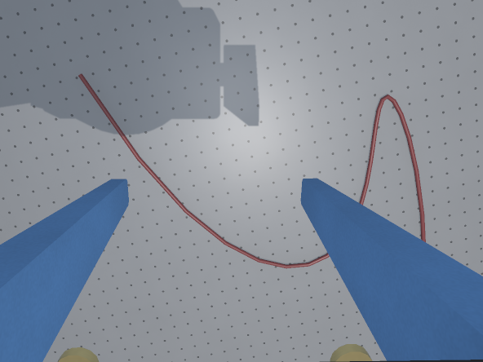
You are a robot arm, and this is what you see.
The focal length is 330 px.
jaw alignment to the surface at x=220, y=49 = 0 cm to the right, then 7 cm up
jaw alignment to the surface at x=236, y=236 = 2 cm to the right, then 8 cm down
jaw alignment to the surface at x=345, y=111 = 10 cm to the right, then 2 cm up
the surface at x=236, y=236 approach-axis distance ahead of gripper = 11 cm
jaw tips to the surface at x=345, y=111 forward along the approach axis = 11 cm
TCP advance needed to reach the surface at x=220, y=49 = 11 cm
